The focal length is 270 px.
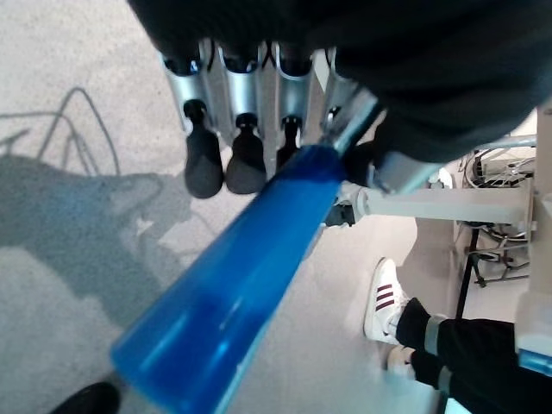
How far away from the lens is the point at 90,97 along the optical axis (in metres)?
0.369

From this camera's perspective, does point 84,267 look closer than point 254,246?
No

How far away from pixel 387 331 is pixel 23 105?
898mm

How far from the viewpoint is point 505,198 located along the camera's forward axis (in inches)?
16.38

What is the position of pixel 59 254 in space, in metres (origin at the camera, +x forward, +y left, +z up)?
(0.347, 0.283, -0.043)

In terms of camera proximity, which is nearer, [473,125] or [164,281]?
[473,125]

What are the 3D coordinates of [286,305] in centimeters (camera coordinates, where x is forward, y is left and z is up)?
(60.8, -1.1, -19.1)

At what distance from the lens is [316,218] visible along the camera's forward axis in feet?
0.371

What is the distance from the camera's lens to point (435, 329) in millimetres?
736

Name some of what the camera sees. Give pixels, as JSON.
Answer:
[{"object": "blue handle", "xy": [234, 285]}]

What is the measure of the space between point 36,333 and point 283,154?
1.324 ft

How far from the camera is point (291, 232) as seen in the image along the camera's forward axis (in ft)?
0.335

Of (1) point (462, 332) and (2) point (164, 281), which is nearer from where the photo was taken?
(2) point (164, 281)

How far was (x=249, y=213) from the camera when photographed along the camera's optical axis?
3.91 inches

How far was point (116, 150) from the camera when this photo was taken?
1.281 ft

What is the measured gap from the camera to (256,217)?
0.326 ft

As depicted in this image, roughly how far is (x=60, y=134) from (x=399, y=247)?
0.997 m

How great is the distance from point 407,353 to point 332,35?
1084 millimetres
